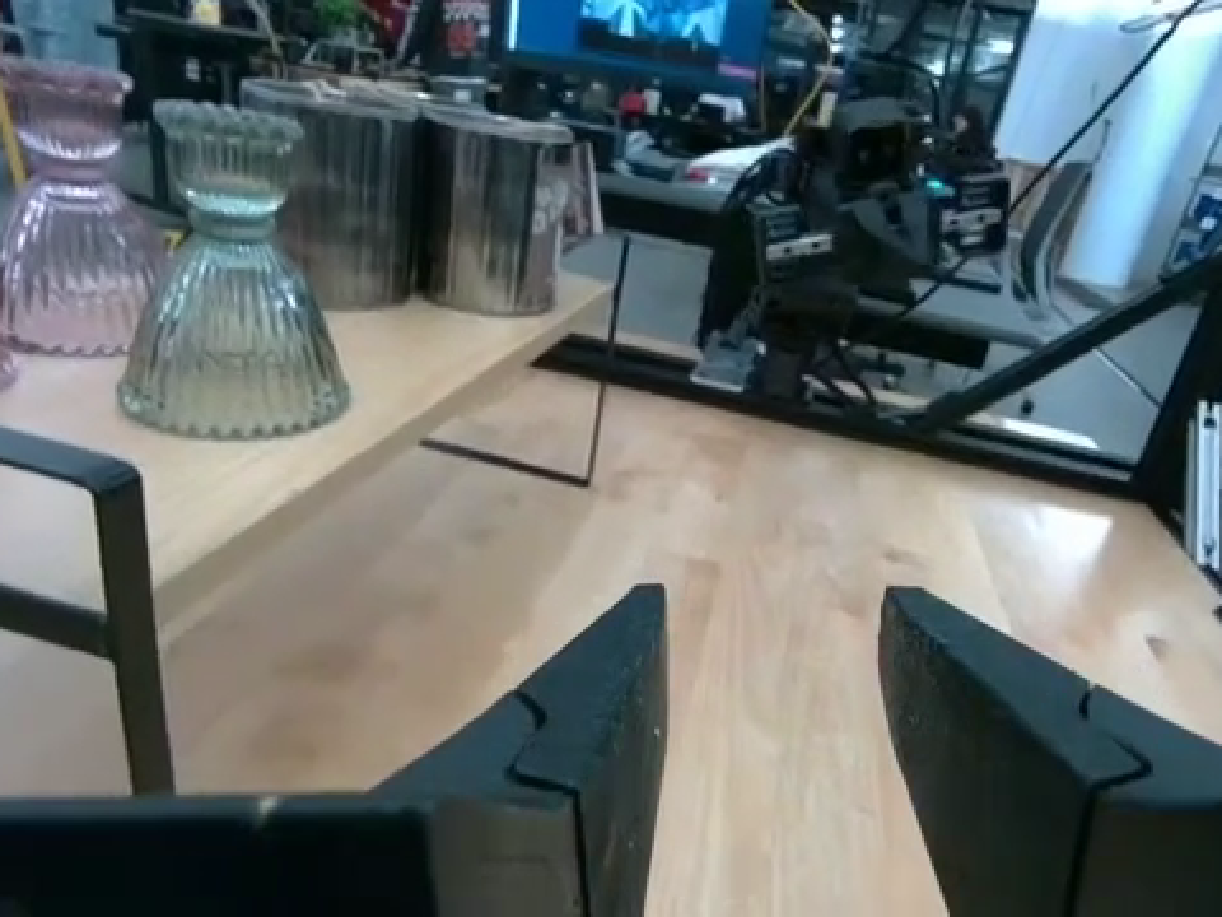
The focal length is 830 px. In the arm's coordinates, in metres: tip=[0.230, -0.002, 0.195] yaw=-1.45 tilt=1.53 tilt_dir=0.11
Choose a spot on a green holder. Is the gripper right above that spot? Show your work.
Green holder: pixel (227, 281)
Spot straight below the gripper: below the picture
Gap right in the picture ≈ -0.154 m
Gap up in the picture ≈ 0.159 m
Picture right, in the arm's axes = (cos(yaw), sin(yaw)) = (cos(-1.45), sin(-1.45)) = (0.121, -0.993)
Picture up, in the arm's axes = (-sin(yaw), cos(yaw)) = (0.993, 0.121)
Move = gap right · picture right + gap up · picture up = -0.154 · (0.121, -0.993) + 0.159 · (0.993, 0.121) = (0.139, 0.172) m
New position = tip + move = (0.230, -0.002) + (0.139, 0.172) = (0.369, 0.170) m
Length of the move = √(0.139² + 0.172²) = 0.221 m
Lined up (within 0.02 m)? 0.221 ≥ 0.02, so no
